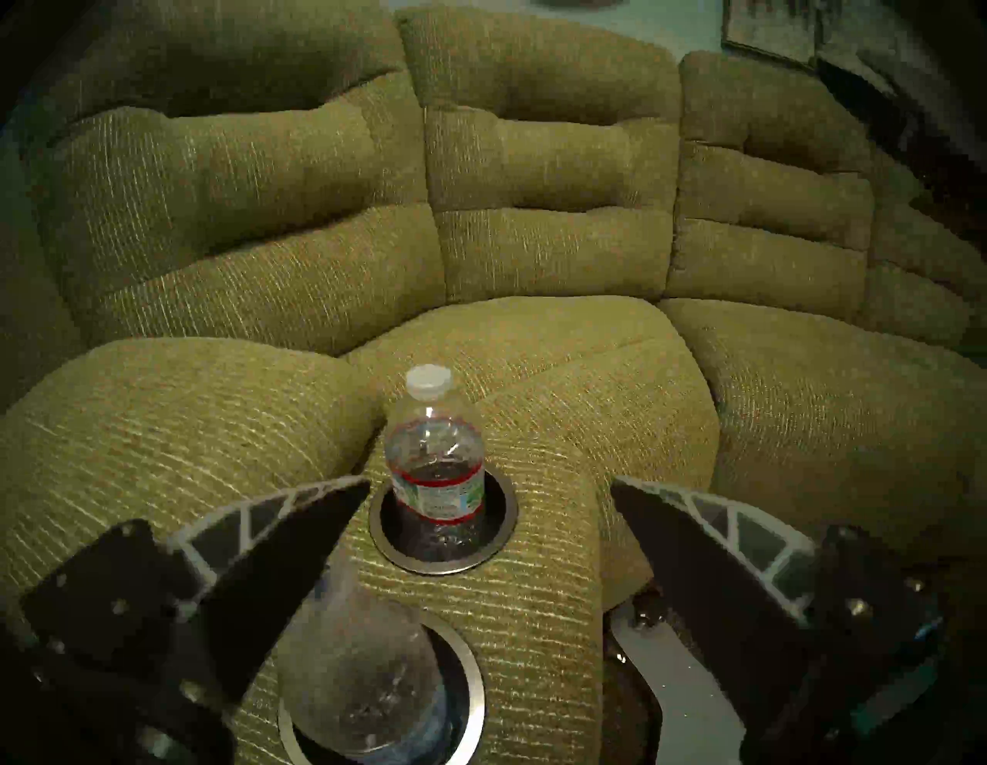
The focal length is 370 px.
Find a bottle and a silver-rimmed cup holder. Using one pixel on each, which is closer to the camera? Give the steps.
Bottle: pixel (433, 442), depth ~ 21.9 cm
Silver-rimmed cup holder: pixel (392, 521), depth ~ 26.6 cm
Compare the depths: 21.9 < 26.6
Closer: bottle
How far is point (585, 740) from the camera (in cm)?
16.0
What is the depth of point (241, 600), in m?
0.063
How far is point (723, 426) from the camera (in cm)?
55.6
